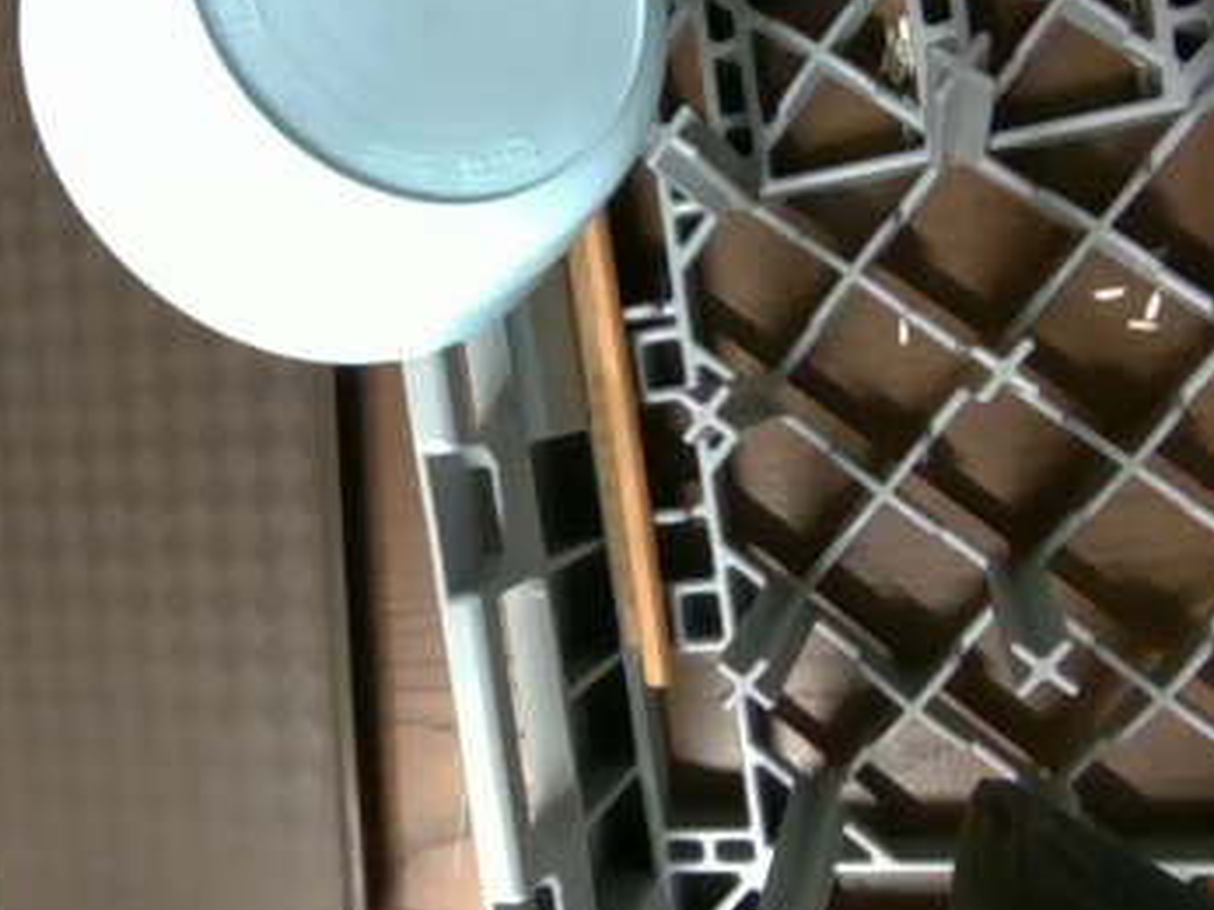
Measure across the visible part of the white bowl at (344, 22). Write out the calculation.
Actual size: about 10.9 cm
Edge pixels: (33, 103), (655, 103)
Size in pixels = 655 - 33 = 622 px
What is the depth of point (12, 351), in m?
0.399
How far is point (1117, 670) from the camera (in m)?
0.274
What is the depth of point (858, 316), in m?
0.292
